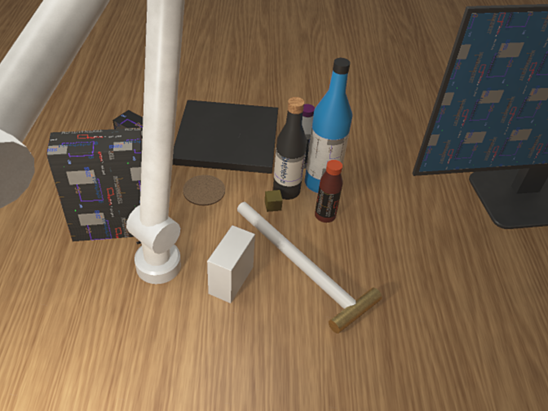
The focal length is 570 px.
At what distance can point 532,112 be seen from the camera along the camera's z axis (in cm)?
106.4

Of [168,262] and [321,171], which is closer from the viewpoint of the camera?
[168,262]

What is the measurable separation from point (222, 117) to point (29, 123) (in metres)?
0.89

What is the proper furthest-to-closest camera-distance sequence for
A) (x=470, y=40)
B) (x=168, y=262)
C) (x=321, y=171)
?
(x=321, y=171) > (x=168, y=262) > (x=470, y=40)

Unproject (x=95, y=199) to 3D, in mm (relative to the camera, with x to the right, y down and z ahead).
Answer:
(-323, -11, 1017)

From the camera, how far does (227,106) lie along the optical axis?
1384 millimetres

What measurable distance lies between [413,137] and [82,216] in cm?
79.1

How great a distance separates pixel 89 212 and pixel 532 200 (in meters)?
0.92

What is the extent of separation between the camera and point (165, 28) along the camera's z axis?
734mm

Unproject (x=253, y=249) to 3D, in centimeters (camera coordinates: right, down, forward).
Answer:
(-3.8, 8.1, 102.9)

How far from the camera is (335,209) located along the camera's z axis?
3.760 feet

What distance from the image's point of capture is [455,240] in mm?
1154

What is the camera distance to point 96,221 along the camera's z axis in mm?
1058

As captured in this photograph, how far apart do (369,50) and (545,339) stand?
958 millimetres

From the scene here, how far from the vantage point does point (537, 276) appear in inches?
43.38

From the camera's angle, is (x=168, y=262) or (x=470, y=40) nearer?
(x=470, y=40)

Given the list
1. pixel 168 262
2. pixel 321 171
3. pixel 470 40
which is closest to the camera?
pixel 470 40

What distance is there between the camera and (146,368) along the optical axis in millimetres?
916

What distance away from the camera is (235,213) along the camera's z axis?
1167 mm

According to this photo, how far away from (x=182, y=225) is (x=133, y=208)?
0.398 feet

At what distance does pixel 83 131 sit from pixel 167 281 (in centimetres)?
30.5

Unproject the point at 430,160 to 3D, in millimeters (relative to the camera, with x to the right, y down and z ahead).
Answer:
(305, -88, 1113)
